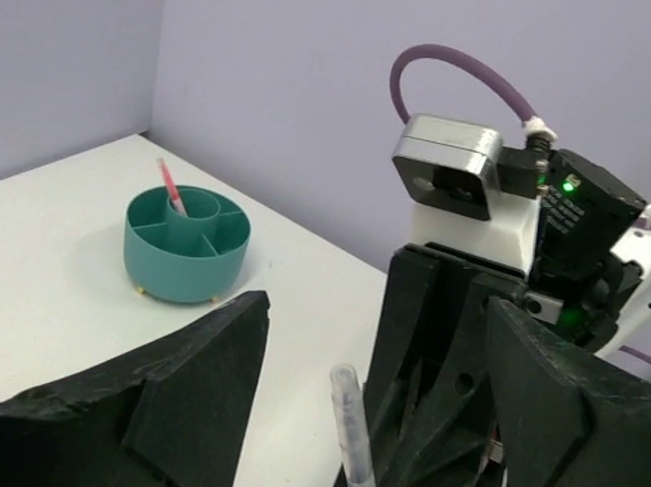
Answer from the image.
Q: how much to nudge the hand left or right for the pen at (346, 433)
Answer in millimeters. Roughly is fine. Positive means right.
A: -10
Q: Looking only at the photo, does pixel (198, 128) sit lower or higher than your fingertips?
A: higher
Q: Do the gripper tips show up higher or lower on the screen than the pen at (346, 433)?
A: higher
